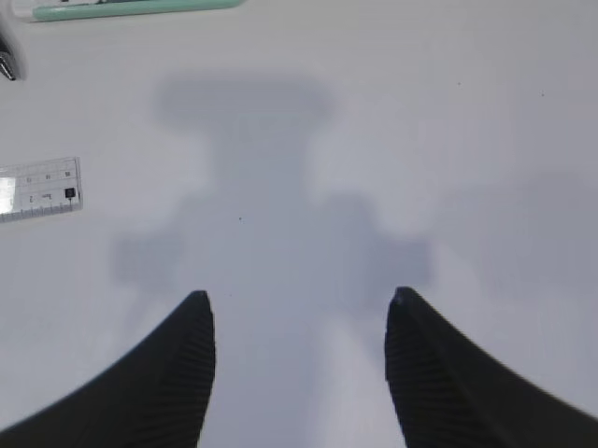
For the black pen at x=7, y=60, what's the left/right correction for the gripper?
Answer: 6.2 inches to the left
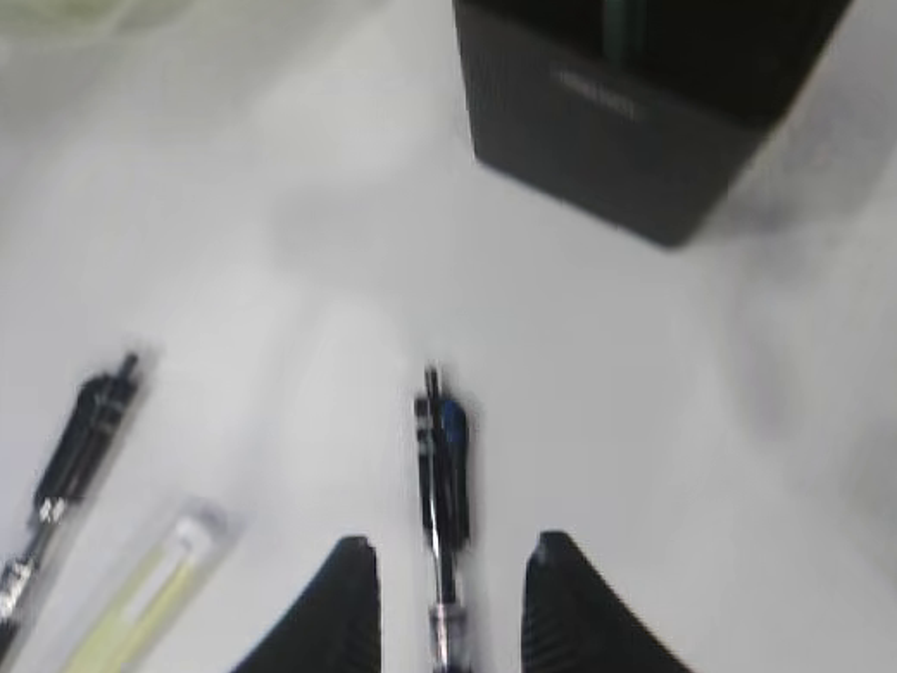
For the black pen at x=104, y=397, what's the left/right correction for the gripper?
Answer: 4.1 inches to the left
